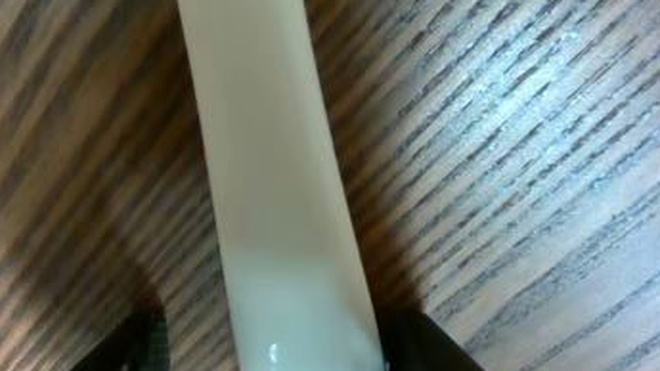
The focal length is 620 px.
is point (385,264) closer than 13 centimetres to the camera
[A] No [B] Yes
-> B
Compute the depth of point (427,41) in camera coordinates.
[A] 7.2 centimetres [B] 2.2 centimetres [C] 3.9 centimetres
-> A
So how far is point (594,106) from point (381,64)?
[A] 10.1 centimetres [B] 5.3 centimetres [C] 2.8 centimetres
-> C
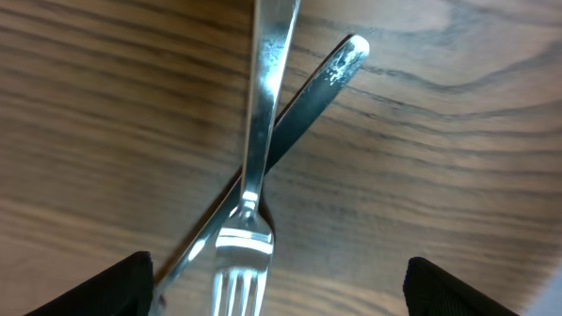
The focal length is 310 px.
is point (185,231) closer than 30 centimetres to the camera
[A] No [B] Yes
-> B
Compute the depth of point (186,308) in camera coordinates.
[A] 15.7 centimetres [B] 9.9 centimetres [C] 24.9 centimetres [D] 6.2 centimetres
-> A
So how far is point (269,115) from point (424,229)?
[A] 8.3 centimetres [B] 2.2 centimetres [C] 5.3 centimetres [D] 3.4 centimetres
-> A
